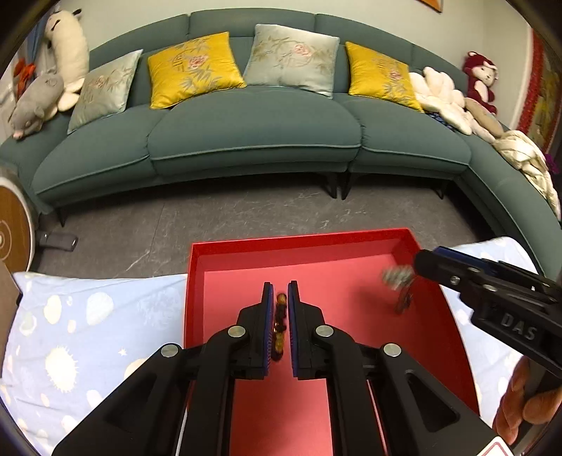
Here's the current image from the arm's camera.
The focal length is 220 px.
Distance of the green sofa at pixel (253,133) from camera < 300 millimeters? no
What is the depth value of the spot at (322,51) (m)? 0.729 meters
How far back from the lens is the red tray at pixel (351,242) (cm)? 22.7 centimeters
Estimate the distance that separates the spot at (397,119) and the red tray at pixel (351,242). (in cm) 77.3 centimeters
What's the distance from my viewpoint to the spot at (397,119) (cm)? 69.4 centimeters
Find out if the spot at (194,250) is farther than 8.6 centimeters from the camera yes
